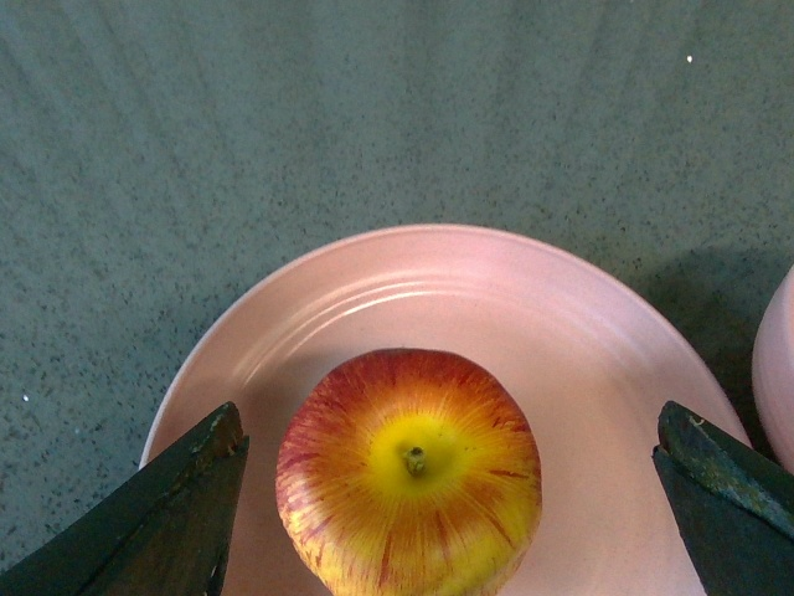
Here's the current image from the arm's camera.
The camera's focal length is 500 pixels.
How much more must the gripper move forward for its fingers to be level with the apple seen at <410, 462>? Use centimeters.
Around 0.7 cm.

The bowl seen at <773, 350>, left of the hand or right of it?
Right.

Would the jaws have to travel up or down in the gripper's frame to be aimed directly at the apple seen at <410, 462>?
Down.

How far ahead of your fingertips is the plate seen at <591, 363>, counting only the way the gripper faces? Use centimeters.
Around 8.3 cm.

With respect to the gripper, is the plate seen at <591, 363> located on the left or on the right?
Right.

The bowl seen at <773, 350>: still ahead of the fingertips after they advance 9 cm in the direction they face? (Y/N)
N.

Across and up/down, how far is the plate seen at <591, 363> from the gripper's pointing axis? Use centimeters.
7.0 cm to the right / 5.0 cm down.

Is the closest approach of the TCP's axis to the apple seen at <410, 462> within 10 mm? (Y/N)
N.

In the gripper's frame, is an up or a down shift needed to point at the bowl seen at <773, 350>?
Down.

